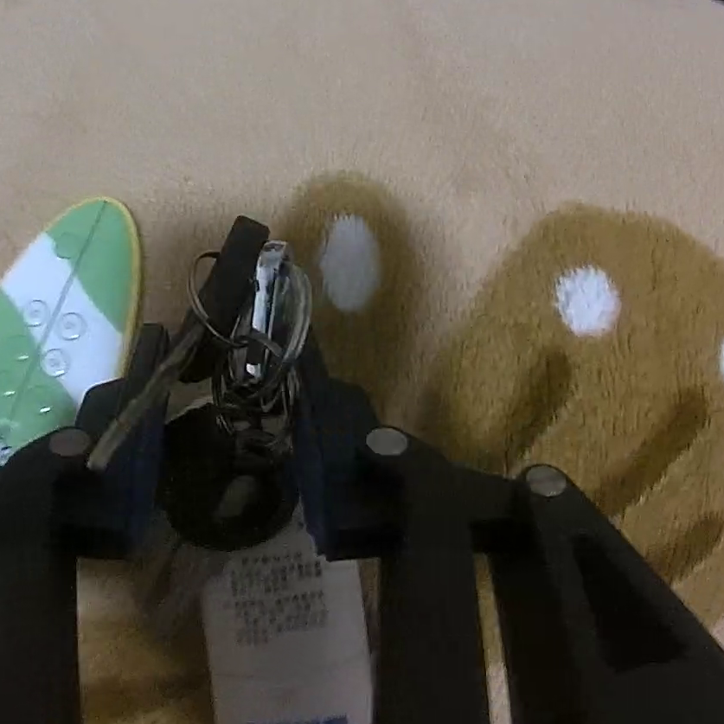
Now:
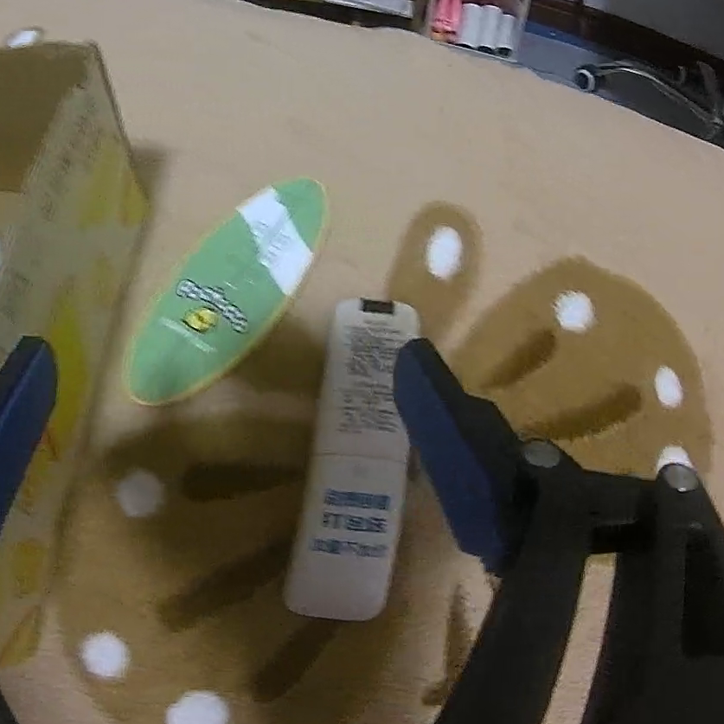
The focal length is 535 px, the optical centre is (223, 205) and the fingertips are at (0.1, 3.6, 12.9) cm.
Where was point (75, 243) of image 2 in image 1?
out of view
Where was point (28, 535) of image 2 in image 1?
out of view
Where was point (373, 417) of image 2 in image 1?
[285, 612]
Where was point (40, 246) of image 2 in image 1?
out of view
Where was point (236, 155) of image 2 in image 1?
out of view
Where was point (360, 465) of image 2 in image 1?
[284, 687]
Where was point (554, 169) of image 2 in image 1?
[487, 71]
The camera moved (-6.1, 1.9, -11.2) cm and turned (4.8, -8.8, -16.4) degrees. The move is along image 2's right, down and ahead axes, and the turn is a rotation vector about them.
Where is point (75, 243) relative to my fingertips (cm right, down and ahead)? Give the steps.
In image 1: out of view, so can't triangulate
Depth by eye ≈ 20.0 cm
Right of the camera ≈ -5.7 cm
Down from the camera ≈ 1.5 cm
From the fingertips = (right, down, depth) − fingertips = (-5.7, 1.5, 20.0) − (0.1, 3.6, 12.9) = (-5.8, -2.1, 7.1) cm
If I closed now, would that point be between the fingertips? no
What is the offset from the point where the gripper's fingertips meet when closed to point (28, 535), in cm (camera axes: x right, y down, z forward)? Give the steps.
In image 1: out of view, so can't triangulate
Depth by eye ≈ 16.4 cm
Right of the camera ≈ -7.4 cm
Down from the camera ≈ 12.5 cm
From the fingertips = (right, down, depth) − fingertips = (-7.4, 12.5, 16.4) − (0.1, 3.6, 12.9) = (-7.5, 8.9, 3.5) cm
If I closed now, would that point be between the fingertips? no
